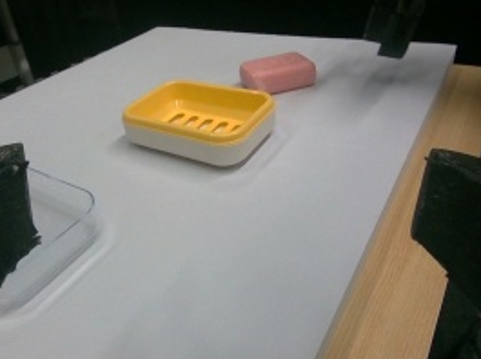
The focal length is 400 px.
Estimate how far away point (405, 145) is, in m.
0.334
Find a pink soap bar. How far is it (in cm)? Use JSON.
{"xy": [276, 73], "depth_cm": 44.2}
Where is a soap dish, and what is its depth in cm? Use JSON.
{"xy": [213, 109], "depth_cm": 40.8}
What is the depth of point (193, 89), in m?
0.421
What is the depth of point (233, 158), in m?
0.329
